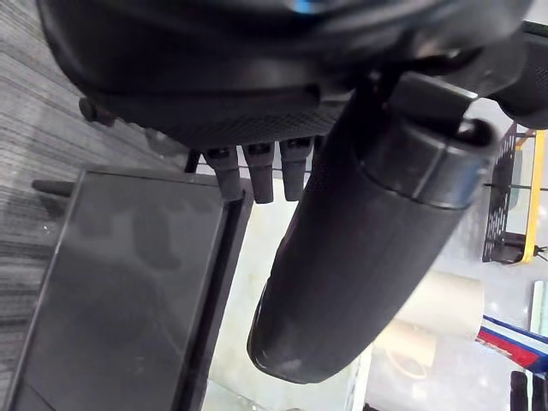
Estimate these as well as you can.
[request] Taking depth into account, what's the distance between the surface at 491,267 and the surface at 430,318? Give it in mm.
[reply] Close to 425 millimetres.
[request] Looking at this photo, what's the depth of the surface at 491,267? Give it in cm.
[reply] I'd estimate 61.8 centimetres.
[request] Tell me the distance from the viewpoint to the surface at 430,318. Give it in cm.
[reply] 32.7 centimetres or so.
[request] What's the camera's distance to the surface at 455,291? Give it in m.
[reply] The surface at 455,291 sits about 0.329 metres away.
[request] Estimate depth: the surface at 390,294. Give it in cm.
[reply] Looks like 5.6 centimetres.
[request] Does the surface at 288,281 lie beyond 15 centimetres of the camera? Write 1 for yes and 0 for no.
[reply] 0
